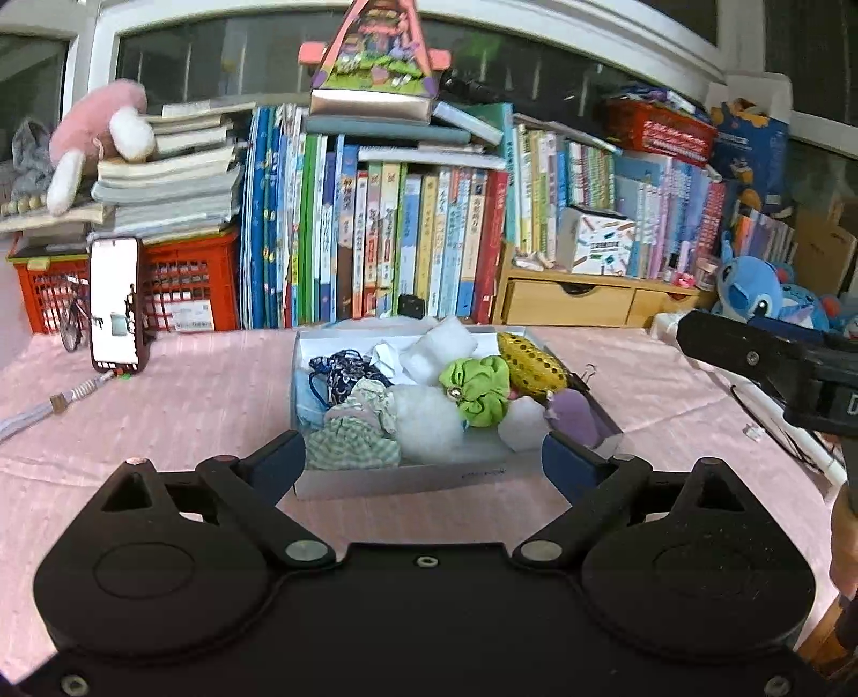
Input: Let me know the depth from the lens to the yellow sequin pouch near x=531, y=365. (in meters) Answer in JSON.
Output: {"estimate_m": 0.353}
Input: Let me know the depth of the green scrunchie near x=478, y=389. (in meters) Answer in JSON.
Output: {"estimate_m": 0.348}
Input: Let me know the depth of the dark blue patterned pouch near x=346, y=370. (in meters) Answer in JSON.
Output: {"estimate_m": 0.387}
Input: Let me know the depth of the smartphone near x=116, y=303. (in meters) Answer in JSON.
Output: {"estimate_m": 0.362}
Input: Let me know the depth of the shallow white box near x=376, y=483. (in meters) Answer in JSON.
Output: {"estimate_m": 0.284}
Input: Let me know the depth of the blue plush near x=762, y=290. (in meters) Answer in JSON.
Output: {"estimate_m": 0.498}
